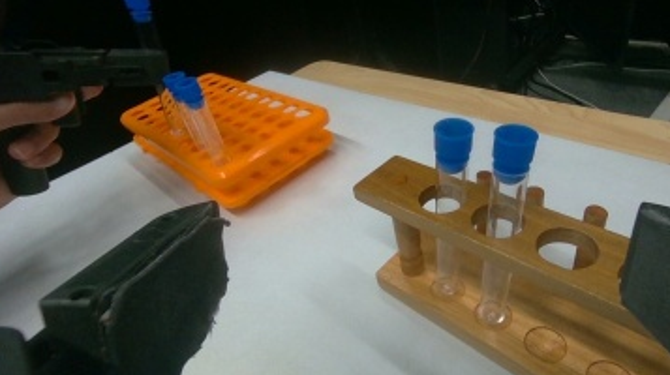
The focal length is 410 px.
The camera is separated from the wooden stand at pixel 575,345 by 199 mm.
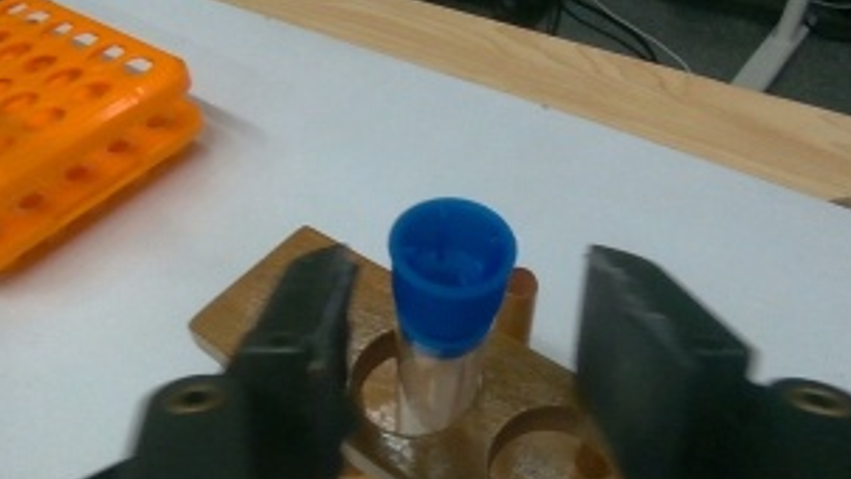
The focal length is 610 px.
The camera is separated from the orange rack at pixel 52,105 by 256 mm.
